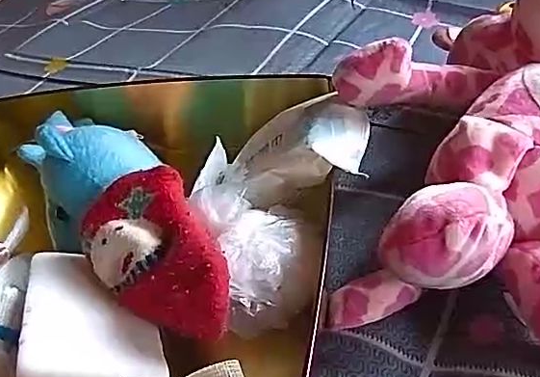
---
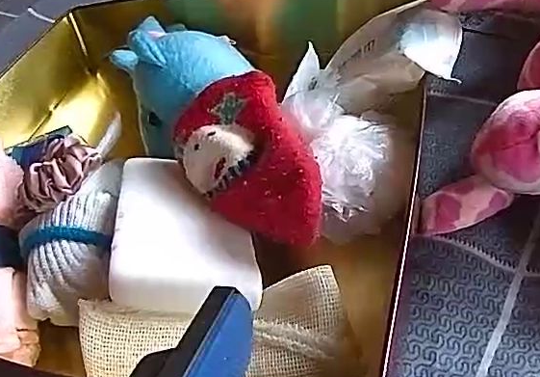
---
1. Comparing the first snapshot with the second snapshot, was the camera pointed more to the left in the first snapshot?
no
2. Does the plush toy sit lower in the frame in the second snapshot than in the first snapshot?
no
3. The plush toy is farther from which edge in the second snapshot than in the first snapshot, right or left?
left
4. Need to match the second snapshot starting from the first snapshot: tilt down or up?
down
